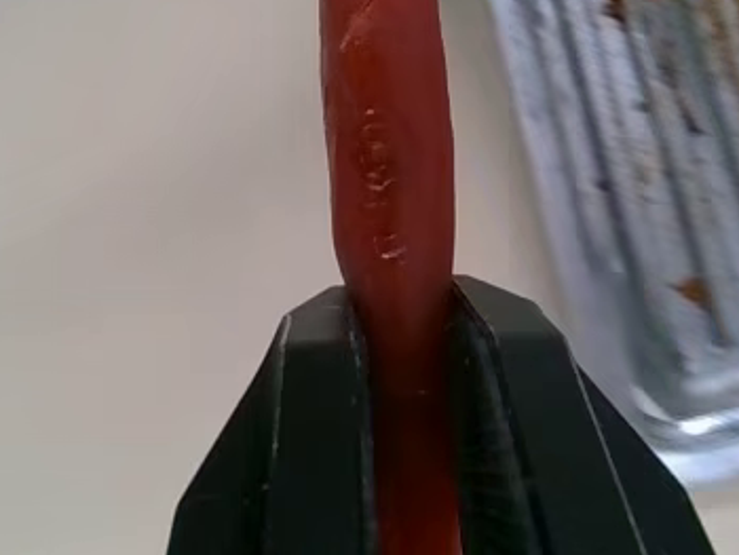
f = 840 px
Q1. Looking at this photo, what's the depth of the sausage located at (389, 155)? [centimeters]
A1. 8.7 cm.

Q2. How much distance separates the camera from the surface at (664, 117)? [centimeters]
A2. 16.7 cm.

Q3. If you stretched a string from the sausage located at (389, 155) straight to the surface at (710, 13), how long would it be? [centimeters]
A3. 11.6 cm.

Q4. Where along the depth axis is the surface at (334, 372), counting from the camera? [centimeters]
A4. 7.4 cm.

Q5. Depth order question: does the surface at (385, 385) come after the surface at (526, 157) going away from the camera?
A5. No.

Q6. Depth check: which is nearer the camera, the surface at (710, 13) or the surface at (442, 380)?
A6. The surface at (442, 380).

